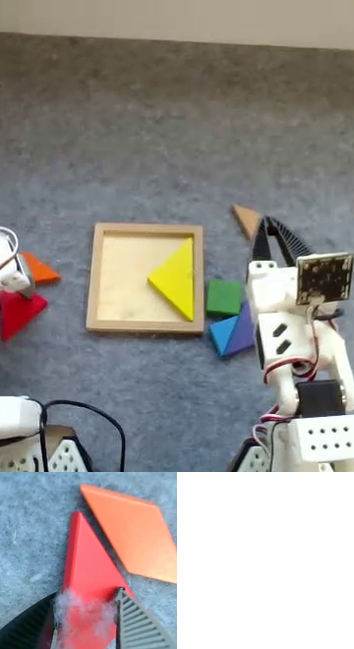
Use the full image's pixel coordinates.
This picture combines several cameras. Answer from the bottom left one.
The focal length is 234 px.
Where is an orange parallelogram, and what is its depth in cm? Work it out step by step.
Position in the image: (134, 536)
Edge pixels: (114, 548), (163, 519)
Span in pixels = √((163 - 114)² + (548 - 519)²) = 57 px
Real span ≈ 2.5 cm
Depth = focal length · real span / span in pixels = 234 · 2.5 / 57 = 10.3 cm
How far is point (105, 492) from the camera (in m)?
0.097
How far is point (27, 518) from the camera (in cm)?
10.4
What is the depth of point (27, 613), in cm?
10.9
